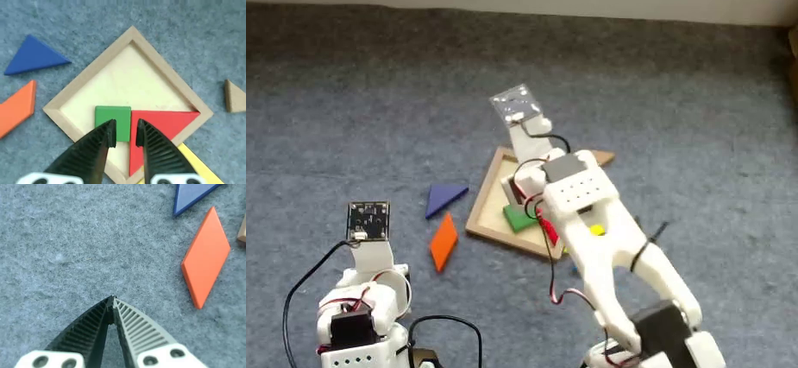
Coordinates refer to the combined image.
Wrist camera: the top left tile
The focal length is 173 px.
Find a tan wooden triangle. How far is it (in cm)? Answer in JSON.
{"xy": [233, 96], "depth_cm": 17.1}
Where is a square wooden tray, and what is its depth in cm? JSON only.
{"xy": [132, 33], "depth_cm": 16.9}
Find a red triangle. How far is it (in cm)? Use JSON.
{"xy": [165, 122], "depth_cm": 17.2}
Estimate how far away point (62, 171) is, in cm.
7.7
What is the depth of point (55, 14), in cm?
17.5
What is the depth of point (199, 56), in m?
0.18
